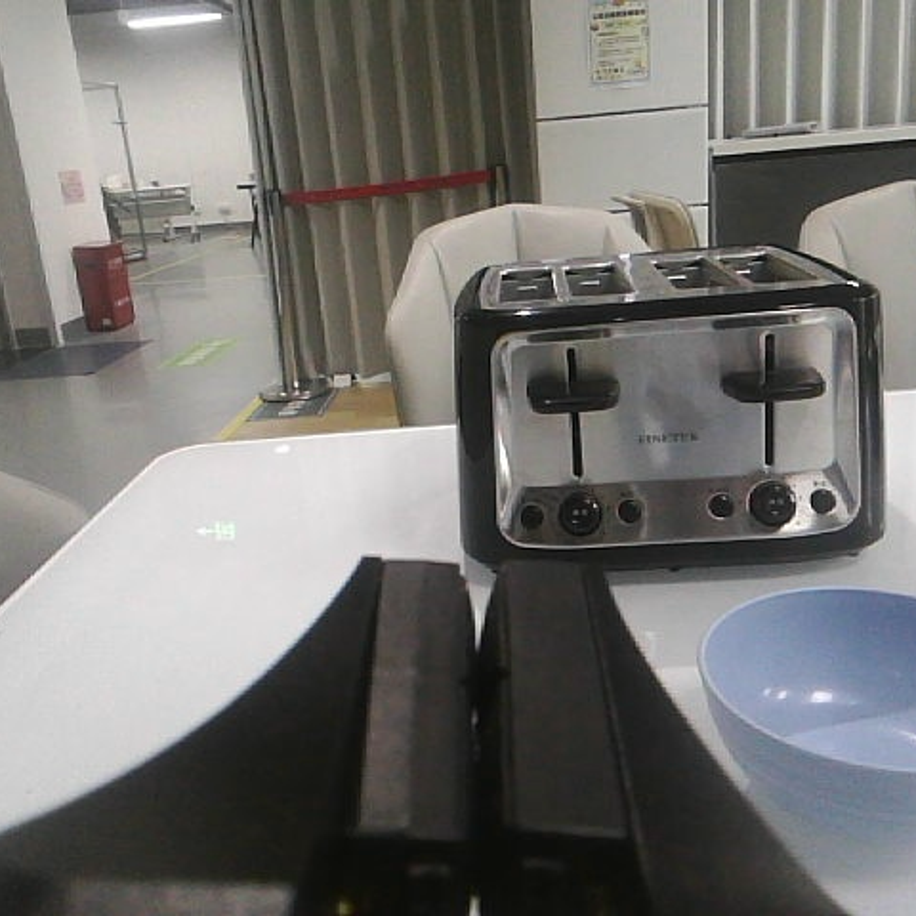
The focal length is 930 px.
Before I pick it up, is the toaster wider than 41 cm? No
Say the depth of the toaster. Answer in centimetres. 55.9 cm
Give me the range from the camera to the blue bowl. Answer in centimetres. 42.2 cm
need distance the blue bowl at x=882, y=714 to the toaster at x=668, y=409
Answer in centimetres. 20.5 cm
